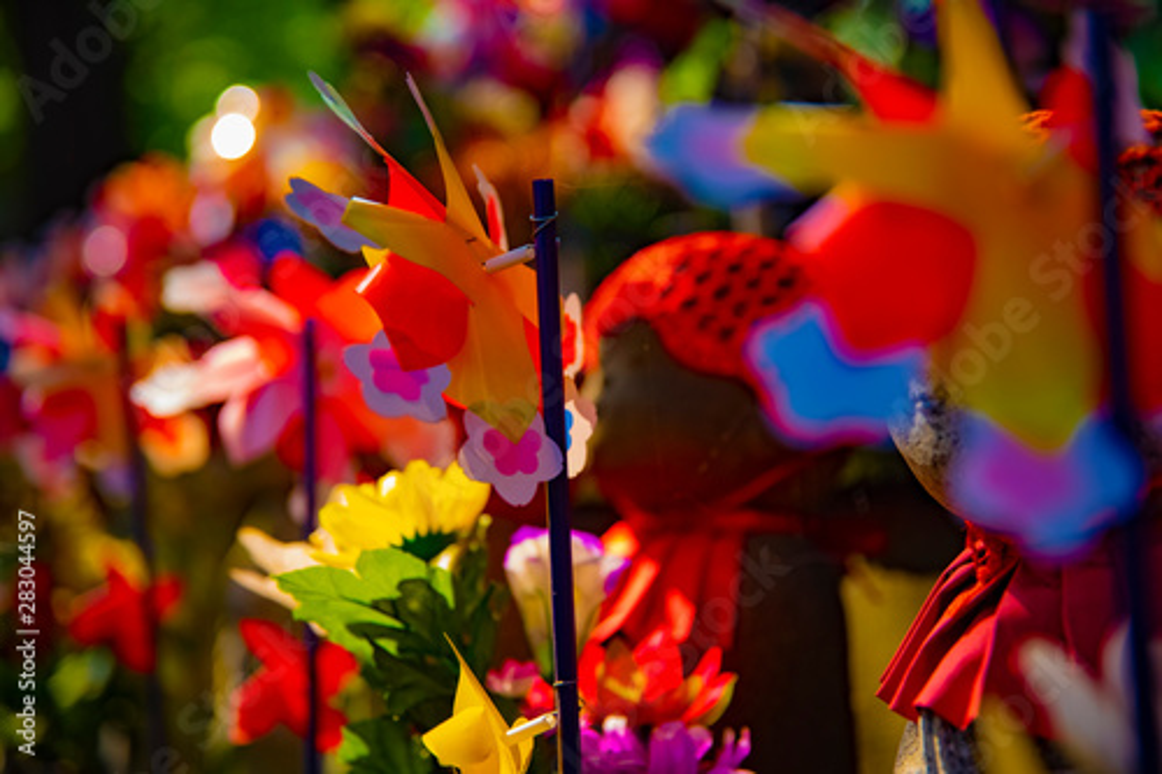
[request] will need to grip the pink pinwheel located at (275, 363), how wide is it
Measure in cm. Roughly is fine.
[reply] 16 cm
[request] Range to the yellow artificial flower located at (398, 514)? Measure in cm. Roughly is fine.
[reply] 108 cm
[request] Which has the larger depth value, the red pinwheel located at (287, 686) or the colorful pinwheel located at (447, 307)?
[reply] the red pinwheel
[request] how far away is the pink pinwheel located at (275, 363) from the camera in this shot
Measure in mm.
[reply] 1254 mm
